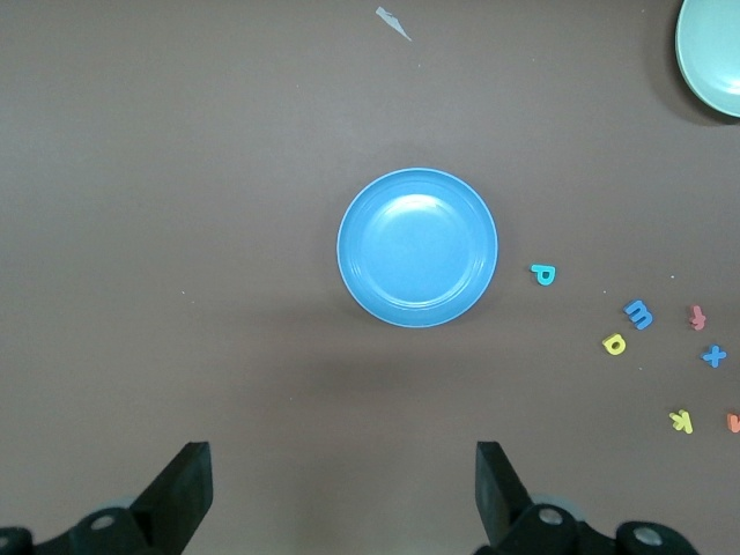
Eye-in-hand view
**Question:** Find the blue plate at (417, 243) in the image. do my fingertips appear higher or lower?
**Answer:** Lower

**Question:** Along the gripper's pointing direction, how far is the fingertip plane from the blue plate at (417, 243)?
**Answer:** 41.3 cm

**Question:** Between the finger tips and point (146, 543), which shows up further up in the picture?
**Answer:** The finger tips

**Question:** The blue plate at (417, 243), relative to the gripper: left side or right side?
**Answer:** Right

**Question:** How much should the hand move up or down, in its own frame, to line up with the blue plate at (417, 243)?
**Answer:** Up by 7.6 cm

